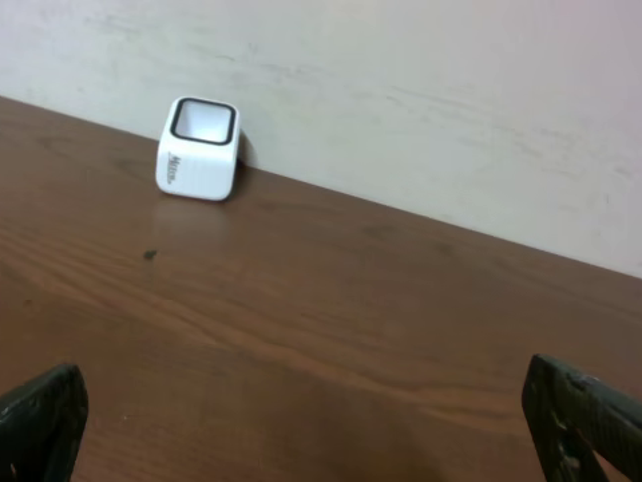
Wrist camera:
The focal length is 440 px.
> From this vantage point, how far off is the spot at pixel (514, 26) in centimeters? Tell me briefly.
Maybe 49.9 cm.
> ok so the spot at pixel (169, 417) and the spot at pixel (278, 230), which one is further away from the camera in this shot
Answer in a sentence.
The spot at pixel (278, 230) is more distant.
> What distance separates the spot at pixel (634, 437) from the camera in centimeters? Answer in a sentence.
The spot at pixel (634, 437) sits about 6.7 cm away.
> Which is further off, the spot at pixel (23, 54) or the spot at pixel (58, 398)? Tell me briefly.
The spot at pixel (23, 54).
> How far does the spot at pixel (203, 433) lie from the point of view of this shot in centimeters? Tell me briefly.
Somewhere near 26.2 cm.
